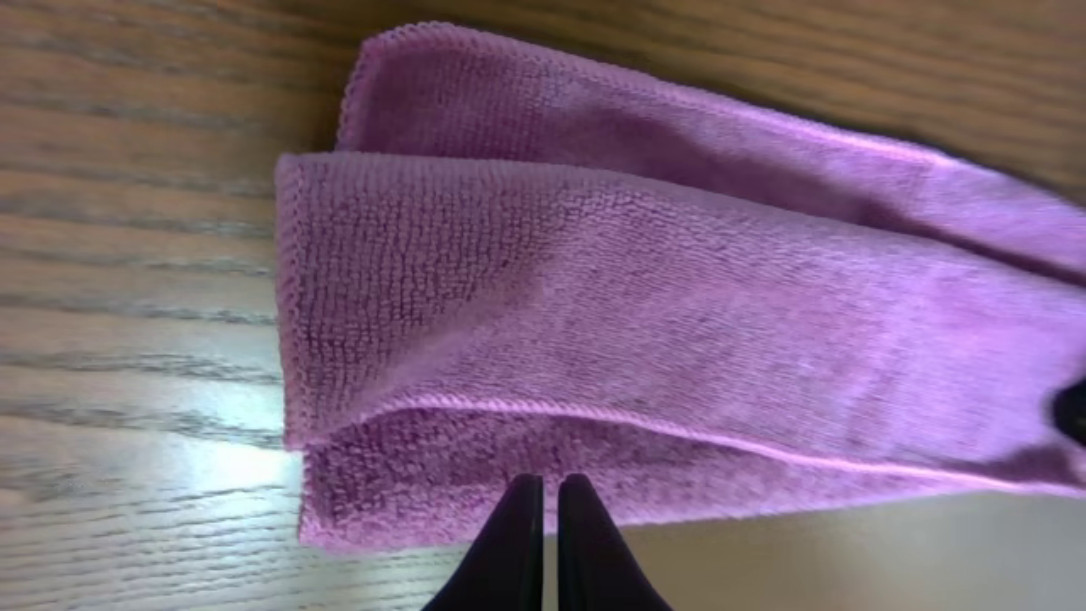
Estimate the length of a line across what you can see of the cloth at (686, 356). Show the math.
Actual size ≈ 12.7 cm
Opposite edges: (673, 86), (695, 518)
Size in the image = sqrt((695 - 673)^2 + (518 - 86)^2) = 433 px
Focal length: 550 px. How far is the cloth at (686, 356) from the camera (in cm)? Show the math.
Distance from the camera = focal length * actual size / size in the image = 550 * 12.7 / 433 = 16.1 cm
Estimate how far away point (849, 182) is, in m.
0.17
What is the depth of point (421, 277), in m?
0.12
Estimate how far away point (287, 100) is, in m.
0.12
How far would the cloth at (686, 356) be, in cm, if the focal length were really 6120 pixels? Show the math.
Distance from the camera = focal length * actual size / size in the image = 6120 * 12.7 / 433 = 179.5 cm
